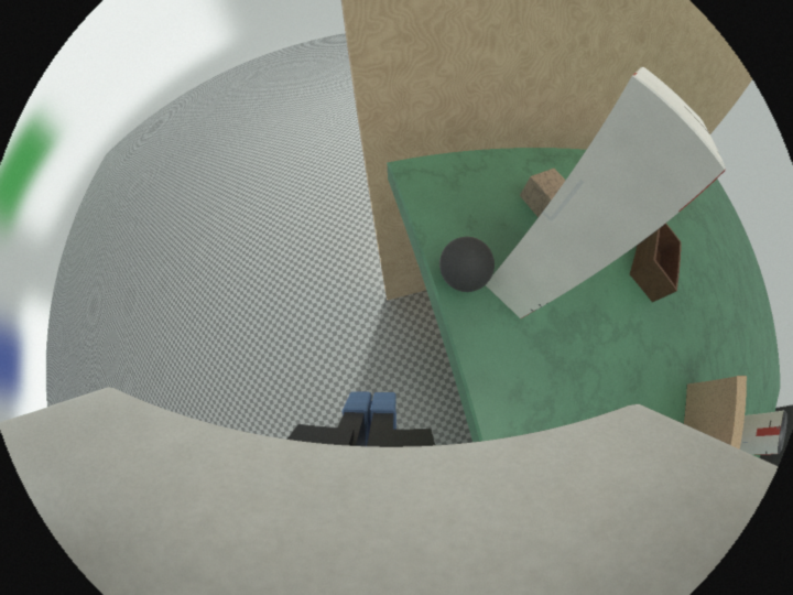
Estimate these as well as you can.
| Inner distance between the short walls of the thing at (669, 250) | 8cm |
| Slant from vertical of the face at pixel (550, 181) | 90° |
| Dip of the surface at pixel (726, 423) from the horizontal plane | 90° |
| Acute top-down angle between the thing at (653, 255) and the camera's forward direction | 45° |
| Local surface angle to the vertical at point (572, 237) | 0° |
